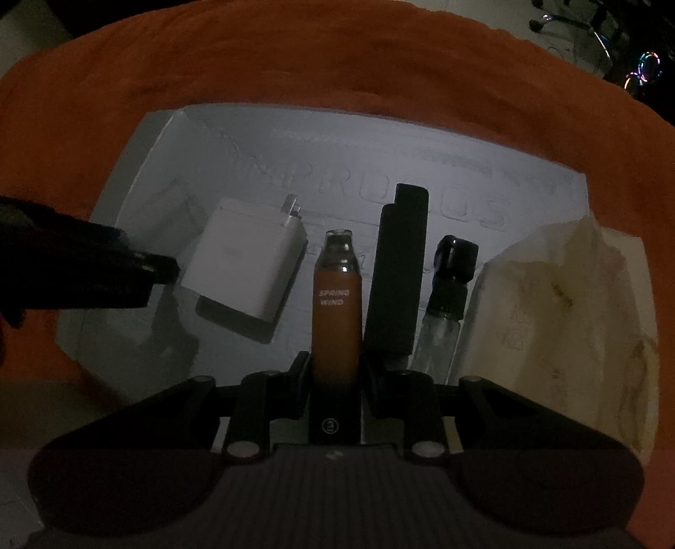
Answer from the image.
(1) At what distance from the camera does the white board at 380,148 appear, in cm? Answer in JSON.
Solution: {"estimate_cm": 19.7}
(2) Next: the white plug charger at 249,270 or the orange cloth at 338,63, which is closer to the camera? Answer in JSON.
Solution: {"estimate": "white plug charger"}
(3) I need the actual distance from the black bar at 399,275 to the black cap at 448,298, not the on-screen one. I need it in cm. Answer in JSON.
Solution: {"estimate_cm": 2.8}
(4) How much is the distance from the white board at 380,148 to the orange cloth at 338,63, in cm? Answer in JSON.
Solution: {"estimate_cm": 10.6}
